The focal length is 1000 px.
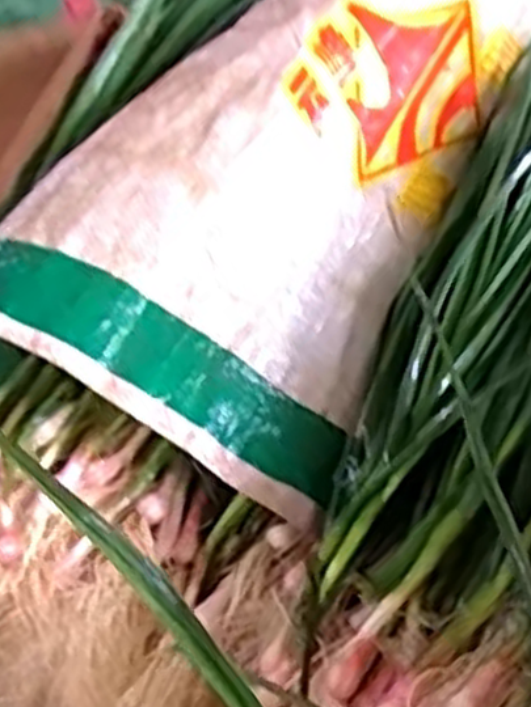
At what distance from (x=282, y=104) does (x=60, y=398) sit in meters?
0.185

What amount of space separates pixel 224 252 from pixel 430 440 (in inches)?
5.31

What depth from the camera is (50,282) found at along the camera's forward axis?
18.08 inches

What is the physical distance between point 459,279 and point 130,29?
0.825ft

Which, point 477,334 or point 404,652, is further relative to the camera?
point 477,334

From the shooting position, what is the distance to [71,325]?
0.446 meters

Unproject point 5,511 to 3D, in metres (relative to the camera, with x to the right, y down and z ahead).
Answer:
(-0.121, 0.074, 0.476)

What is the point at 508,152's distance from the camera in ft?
1.667

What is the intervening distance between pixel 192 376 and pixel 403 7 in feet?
0.816

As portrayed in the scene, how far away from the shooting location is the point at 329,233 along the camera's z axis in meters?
0.508

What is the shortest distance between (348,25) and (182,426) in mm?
237

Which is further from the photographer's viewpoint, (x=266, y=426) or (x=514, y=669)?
(x=266, y=426)

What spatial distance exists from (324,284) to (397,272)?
4.2cm

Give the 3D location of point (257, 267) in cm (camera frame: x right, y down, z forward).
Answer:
(-0.3, -4.1, 48.3)

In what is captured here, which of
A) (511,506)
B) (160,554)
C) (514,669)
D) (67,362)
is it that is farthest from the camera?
(160,554)

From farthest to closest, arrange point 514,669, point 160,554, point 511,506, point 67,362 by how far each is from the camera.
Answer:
1. point 160,554
2. point 67,362
3. point 511,506
4. point 514,669

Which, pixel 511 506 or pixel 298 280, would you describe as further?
pixel 298 280

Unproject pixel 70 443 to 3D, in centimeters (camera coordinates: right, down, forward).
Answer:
(-9.6, 4.5, 50.4)

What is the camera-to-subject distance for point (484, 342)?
17.66 inches

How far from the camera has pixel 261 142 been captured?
506 mm

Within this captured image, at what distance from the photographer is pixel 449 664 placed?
36.5cm

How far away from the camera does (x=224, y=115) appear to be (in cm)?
50.5

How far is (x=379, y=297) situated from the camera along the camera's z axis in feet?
1.661
